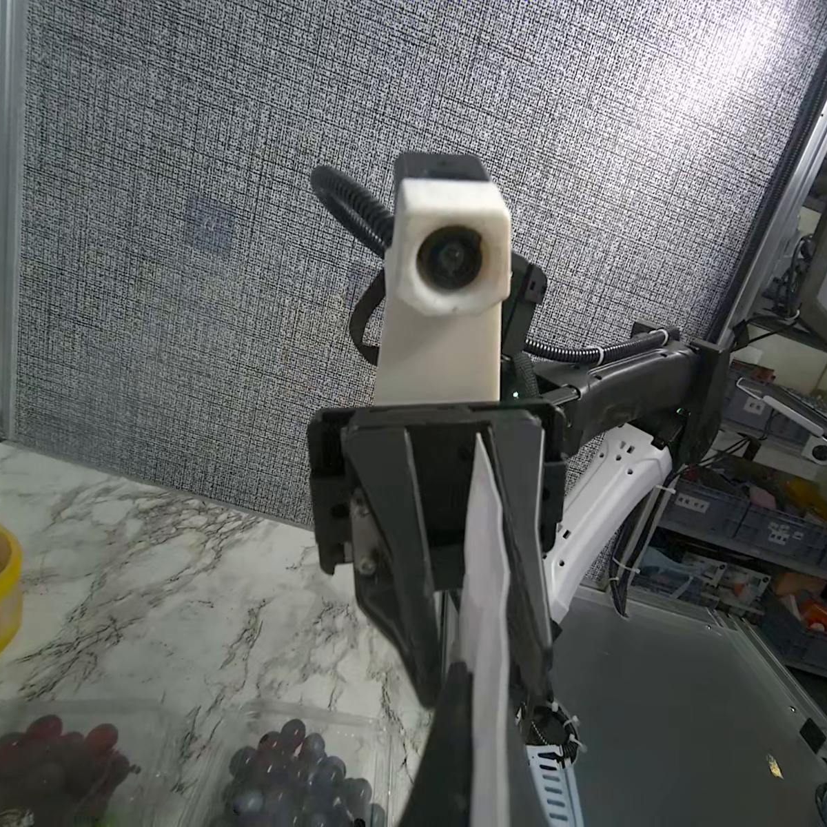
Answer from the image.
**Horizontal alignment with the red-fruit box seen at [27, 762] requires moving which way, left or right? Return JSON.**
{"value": "left"}

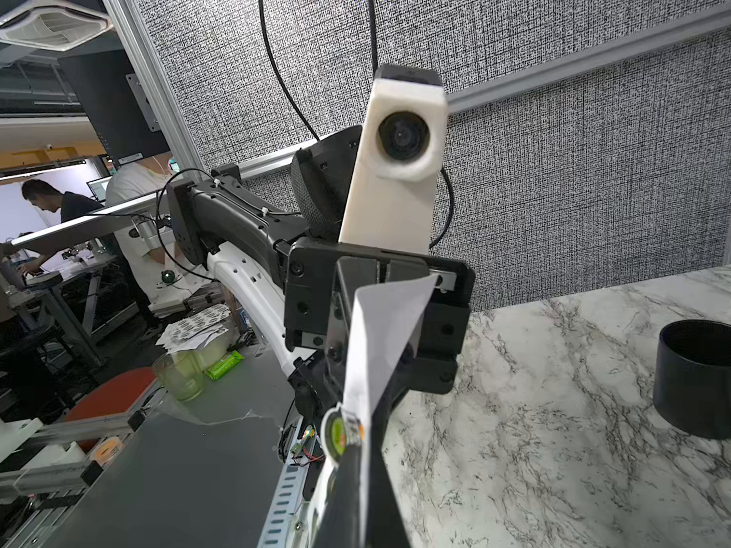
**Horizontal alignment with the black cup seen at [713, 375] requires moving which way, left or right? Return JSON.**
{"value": "right"}

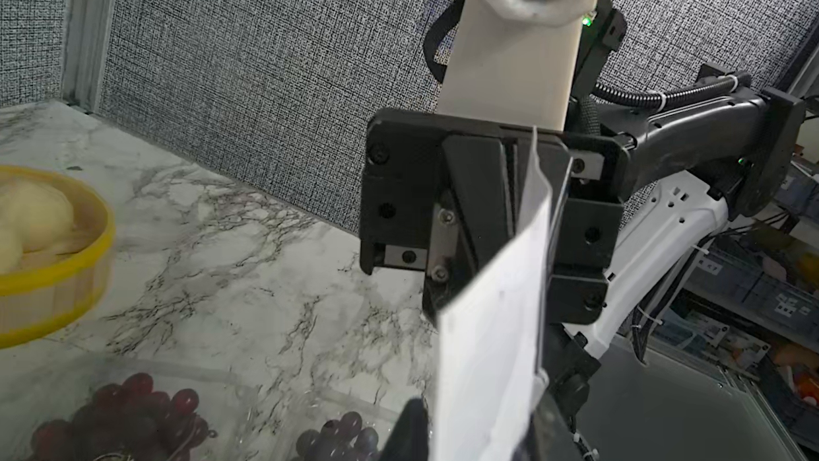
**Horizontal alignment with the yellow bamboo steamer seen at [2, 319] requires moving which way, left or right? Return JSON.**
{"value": "left"}

